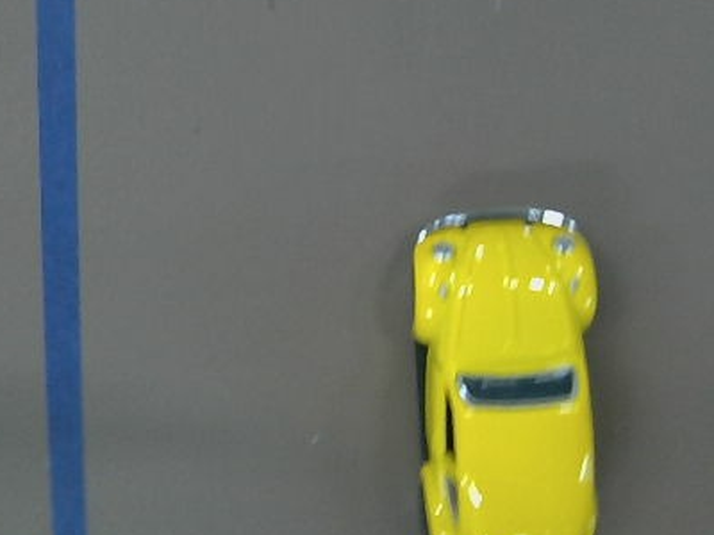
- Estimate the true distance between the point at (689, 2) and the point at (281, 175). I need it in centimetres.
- Somewhere around 11.9 centimetres.
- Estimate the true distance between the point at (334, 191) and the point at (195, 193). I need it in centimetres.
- Somewhere around 3.8 centimetres.
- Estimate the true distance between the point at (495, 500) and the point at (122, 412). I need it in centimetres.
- Somewhere around 10.8 centimetres.
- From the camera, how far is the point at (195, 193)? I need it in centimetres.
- The point at (195, 193) sits about 22.6 centimetres away.
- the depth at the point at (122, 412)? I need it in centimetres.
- 24.1 centimetres, roughly.
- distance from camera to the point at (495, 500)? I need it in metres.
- About 0.209 metres.
